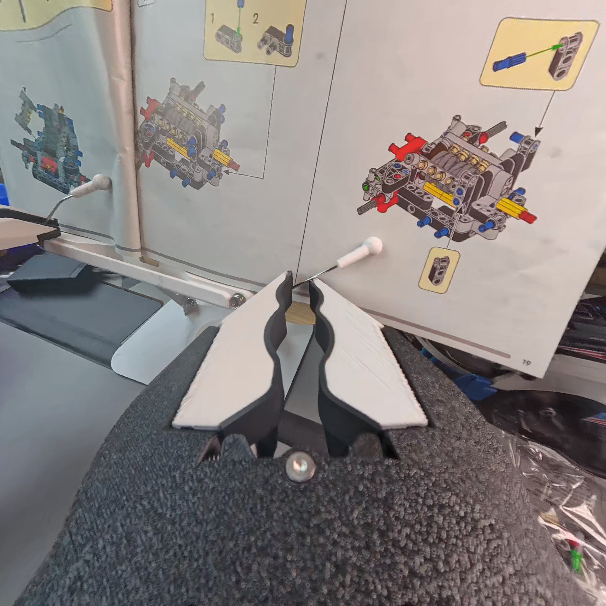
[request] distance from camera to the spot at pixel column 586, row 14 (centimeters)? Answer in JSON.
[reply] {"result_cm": 9.8}
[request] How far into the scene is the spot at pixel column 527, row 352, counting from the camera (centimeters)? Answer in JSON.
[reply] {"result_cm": 12.7}
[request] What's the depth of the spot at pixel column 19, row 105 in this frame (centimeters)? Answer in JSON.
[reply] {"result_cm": 19.4}
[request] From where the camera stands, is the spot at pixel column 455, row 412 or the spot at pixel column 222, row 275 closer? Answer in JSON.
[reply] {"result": "spot at pixel column 455, row 412"}
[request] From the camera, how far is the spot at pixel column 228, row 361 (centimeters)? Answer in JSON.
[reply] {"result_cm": 8.1}
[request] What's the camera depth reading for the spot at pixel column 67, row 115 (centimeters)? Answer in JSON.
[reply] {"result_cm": 17.6}
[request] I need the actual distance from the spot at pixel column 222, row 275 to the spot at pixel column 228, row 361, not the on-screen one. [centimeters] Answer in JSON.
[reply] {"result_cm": 10.0}
